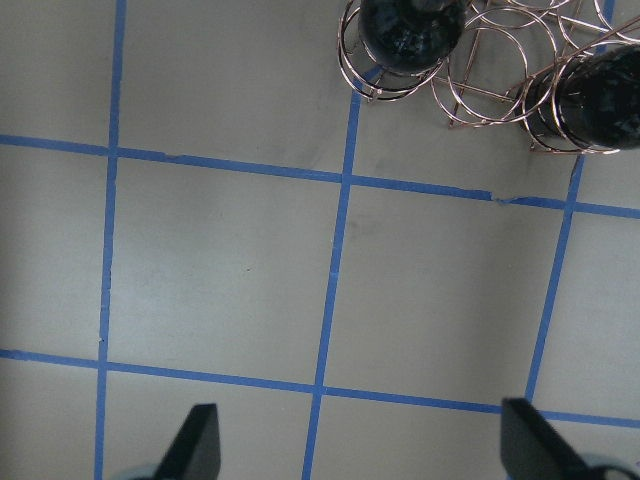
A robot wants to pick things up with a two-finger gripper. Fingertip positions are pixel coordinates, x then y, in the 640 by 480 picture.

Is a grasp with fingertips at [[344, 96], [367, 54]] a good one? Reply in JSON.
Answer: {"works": true}

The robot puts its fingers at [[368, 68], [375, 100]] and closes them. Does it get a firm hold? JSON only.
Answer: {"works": false, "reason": "slips"}

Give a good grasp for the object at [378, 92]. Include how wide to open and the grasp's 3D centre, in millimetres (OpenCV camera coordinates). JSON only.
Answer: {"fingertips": [[351, 104], [379, 60]], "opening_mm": 48, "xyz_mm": [38, -148, 444]}

